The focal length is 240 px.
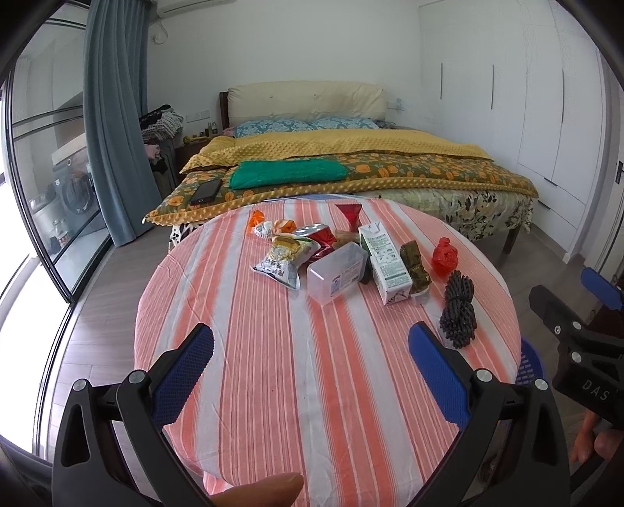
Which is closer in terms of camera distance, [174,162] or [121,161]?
[121,161]

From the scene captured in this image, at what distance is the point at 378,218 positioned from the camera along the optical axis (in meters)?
0.538

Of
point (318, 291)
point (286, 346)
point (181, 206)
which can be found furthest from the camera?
point (181, 206)

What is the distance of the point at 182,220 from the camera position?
587mm

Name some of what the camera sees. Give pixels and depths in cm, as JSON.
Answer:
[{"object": "bench", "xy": [351, 174], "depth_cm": 69.6}]

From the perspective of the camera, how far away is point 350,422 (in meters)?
0.200

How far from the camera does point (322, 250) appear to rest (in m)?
0.375

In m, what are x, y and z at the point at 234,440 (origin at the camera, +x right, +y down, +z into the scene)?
(-0.077, 0.180, 0.180)

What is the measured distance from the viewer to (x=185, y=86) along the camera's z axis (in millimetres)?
1732

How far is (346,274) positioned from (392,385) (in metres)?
0.160

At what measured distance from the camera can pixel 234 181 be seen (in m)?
0.611

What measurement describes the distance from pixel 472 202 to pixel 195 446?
109.5 centimetres

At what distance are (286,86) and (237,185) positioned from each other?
199.5 centimetres

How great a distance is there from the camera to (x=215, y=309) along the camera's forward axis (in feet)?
1.067

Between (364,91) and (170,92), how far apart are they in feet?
6.863

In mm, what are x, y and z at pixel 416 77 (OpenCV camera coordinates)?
(1311, -2300, 2111)

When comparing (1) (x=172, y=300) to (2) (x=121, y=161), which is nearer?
(1) (x=172, y=300)

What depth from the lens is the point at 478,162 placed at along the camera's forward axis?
1.112 metres
